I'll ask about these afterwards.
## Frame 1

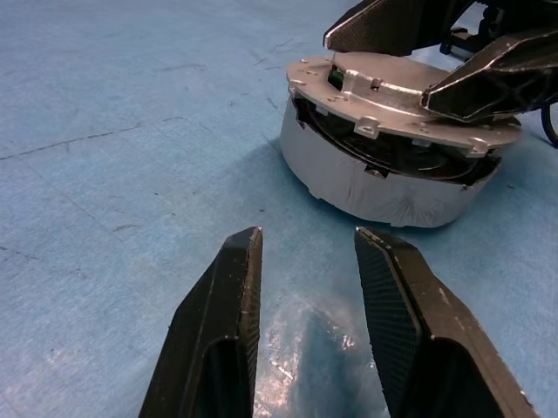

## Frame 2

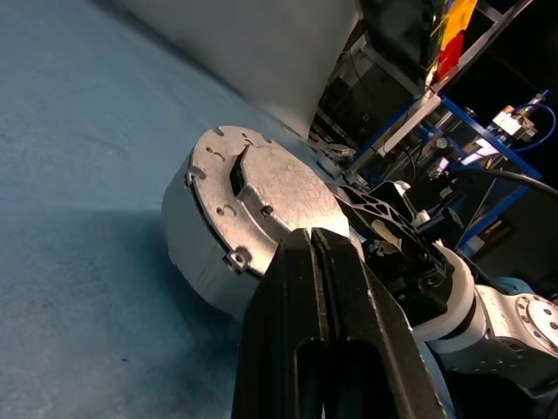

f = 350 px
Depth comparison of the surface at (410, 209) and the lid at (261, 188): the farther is the surface at (410, 209).
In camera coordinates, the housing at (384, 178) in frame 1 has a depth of 12 cm.
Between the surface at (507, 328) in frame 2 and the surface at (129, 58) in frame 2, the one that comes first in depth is the surface at (507, 328) in frame 2.
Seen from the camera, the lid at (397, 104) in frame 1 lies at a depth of 11 cm.
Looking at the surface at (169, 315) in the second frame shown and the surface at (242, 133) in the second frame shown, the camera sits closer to the surface at (169, 315) in the second frame shown.
